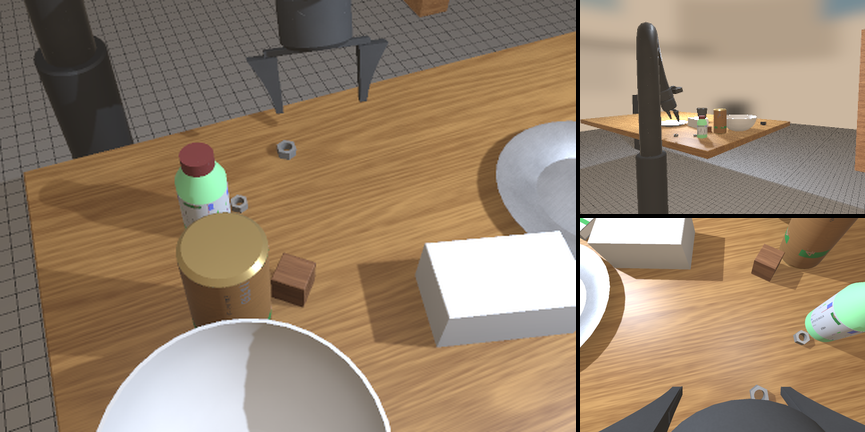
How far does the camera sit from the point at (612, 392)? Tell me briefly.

Roughly 191mm from the viewpoint.

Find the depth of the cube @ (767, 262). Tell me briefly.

I'd say 201mm.

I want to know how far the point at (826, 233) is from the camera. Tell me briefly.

Roughly 168mm.

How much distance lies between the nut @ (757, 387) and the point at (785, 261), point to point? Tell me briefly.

The distance is about 185mm.

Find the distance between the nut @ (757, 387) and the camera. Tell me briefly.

Estimated at 178mm.

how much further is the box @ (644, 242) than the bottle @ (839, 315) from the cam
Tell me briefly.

45mm.

